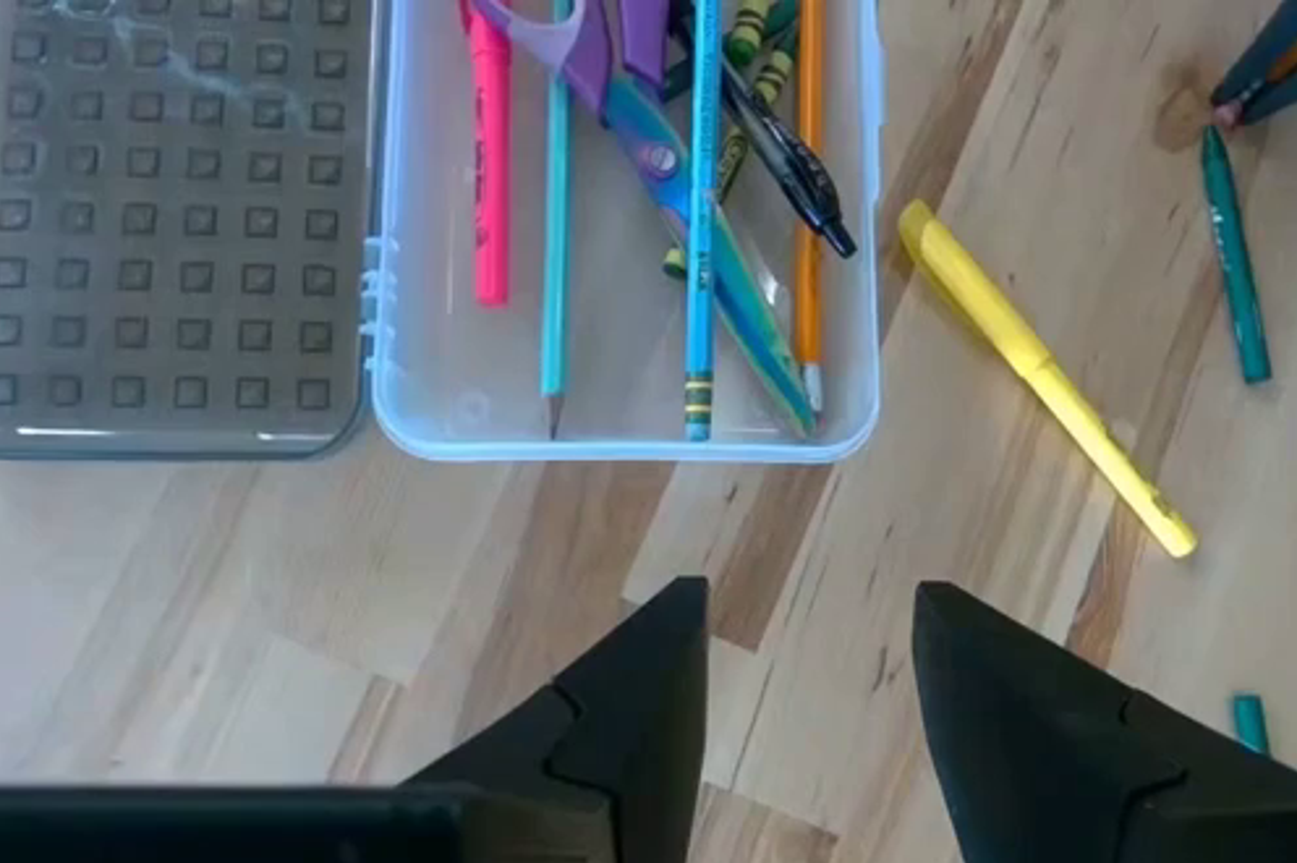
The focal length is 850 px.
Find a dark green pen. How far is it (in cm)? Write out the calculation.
Position in the image: (1217, 160)
Edge pixels: (1207, 129), (1258, 380)
Size in the image = sqrt((1258 - 1207)^2 + (380 - 129)^2) = 256 px
Real size: about 8.6 cm
Depth = focal length * real size / size in the image = 850 * 8.6 / 256 = 28.6 cm
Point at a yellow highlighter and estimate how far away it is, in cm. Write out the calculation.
Position in the image: (942, 260)
Edge pixels: (902, 212), (1194, 547)
Size in the image = sqrt((1194 - 902)^2 + (547 - 212)^2) = 444 px
Real size: about 13.7 cm
Depth = focal length * real size / size in the image = 850 * 13.7 / 444 = 26.2 cm
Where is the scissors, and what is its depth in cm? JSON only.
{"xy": [566, 43], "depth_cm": 24.2}
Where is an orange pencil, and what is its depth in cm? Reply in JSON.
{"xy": [809, 82], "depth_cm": 25.5}
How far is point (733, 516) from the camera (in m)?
0.255
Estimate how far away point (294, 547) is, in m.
0.241
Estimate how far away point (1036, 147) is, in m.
0.277
